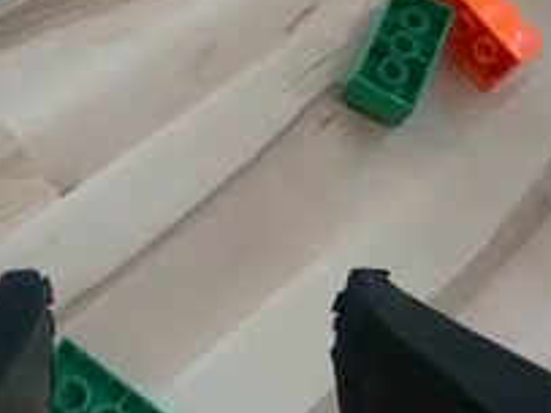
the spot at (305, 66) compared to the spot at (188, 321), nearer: The spot at (188, 321).
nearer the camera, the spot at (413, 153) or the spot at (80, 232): The spot at (80, 232).
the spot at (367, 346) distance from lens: 9.7 centimetres.
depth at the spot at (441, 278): 41.0 centimetres.
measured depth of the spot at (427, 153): 43.2 centimetres.
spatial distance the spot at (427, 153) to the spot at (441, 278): 6.1 centimetres.
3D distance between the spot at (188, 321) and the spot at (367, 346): 27.5 centimetres.
